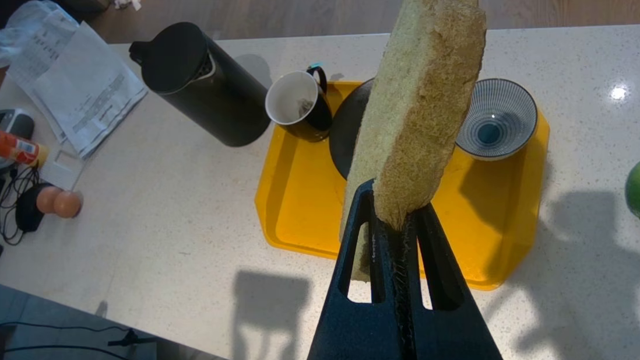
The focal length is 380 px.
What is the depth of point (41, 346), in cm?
174.0
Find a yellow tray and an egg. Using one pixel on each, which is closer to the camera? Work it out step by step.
Yellow tray: at (486, 199), depth ≈ 54.1 cm
Egg: at (49, 193), depth ≈ 80.4 cm
Compare the depths: 54.1 < 80.4
Closer: yellow tray
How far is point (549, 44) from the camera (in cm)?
57.6
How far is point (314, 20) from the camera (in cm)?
176.1
